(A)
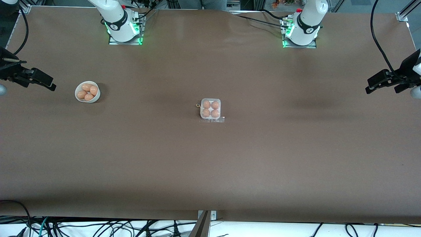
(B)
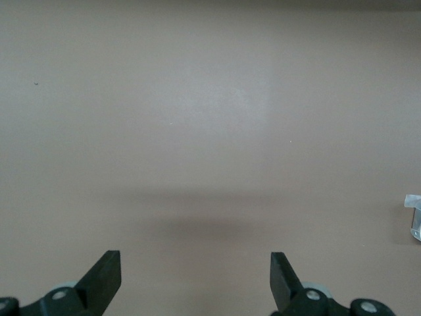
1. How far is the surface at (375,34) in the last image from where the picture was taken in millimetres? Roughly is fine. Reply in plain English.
It's 564 millimetres away.
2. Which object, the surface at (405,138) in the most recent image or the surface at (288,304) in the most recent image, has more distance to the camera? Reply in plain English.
Looks like the surface at (405,138) in the most recent image.
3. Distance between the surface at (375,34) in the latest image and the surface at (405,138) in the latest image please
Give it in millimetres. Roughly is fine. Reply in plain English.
That's roughly 246 millimetres.
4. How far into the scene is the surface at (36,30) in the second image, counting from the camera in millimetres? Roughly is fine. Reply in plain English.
I'd estimate 556 millimetres.
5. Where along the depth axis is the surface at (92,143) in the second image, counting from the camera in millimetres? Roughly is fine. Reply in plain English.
Around 580 millimetres.
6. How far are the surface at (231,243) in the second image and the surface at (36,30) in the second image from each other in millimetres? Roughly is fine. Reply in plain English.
Around 649 millimetres.
